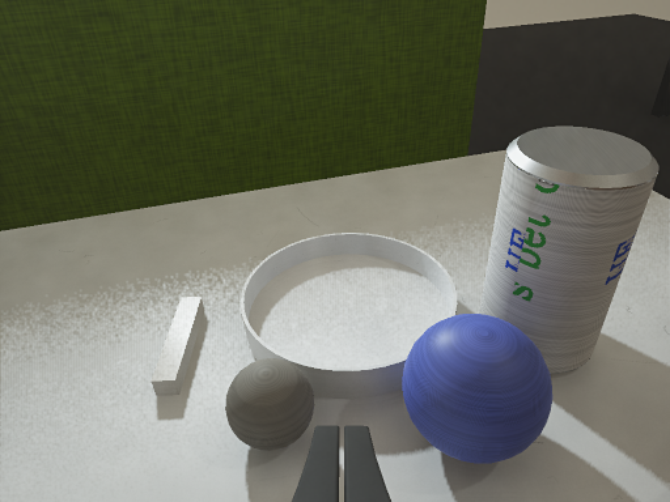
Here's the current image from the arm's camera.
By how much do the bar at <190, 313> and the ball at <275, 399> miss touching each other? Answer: 4 centimeters
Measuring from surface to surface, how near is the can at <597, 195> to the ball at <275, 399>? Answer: 11 centimeters
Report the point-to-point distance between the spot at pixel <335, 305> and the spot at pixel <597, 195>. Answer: 17 centimeters
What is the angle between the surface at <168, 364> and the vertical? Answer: 90°
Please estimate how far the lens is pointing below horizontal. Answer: 34°
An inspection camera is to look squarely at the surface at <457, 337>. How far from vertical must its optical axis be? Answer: 21°
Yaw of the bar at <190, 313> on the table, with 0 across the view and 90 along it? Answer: 89°
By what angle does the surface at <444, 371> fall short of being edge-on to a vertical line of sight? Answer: 47°
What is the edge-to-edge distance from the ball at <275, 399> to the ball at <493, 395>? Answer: 4 centimeters
